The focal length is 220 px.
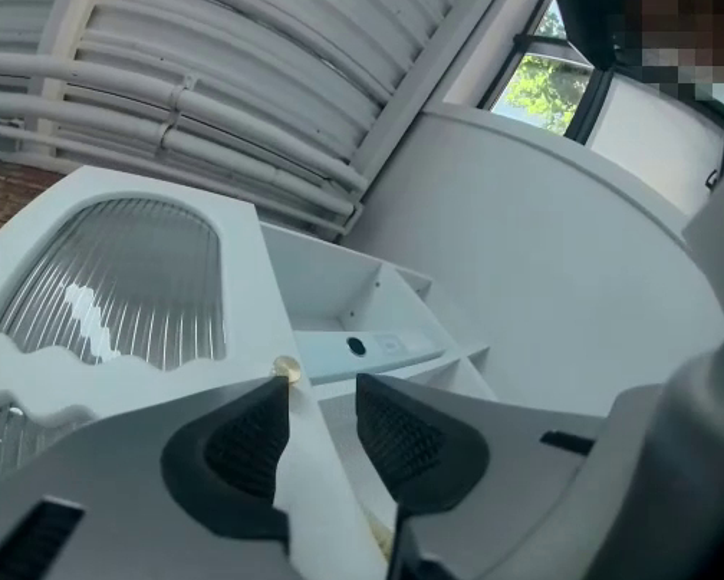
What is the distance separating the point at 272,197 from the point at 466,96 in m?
1.48

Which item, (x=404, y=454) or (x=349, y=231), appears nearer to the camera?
(x=404, y=454)

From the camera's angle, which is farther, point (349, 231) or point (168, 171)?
point (349, 231)

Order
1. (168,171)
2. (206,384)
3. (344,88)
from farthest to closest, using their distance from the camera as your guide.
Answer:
(344,88) > (168,171) > (206,384)

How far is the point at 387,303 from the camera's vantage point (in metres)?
0.63

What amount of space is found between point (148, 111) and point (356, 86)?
4.018ft

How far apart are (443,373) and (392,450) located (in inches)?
18.04

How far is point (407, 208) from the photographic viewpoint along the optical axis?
1.19m

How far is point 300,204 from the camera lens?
43.01 inches

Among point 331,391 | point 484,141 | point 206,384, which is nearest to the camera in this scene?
point 206,384

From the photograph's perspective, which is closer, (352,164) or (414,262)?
(414,262)

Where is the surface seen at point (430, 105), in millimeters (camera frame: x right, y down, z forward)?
(490, -1171, 1119)

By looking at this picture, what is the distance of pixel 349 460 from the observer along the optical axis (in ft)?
1.30

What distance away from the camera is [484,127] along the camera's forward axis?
904 mm

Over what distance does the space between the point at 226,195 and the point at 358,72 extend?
1.13 metres

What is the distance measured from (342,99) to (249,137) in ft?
2.60

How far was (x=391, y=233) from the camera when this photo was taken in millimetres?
1247

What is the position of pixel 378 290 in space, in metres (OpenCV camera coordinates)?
(0.050, 0.002, 0.655)

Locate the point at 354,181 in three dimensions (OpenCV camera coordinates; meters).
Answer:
(-0.031, -0.597, 1.109)

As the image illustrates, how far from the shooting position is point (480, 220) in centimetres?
90.6

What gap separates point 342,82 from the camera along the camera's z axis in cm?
101.6

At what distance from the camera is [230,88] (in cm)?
73.4

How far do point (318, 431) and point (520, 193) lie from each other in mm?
1095
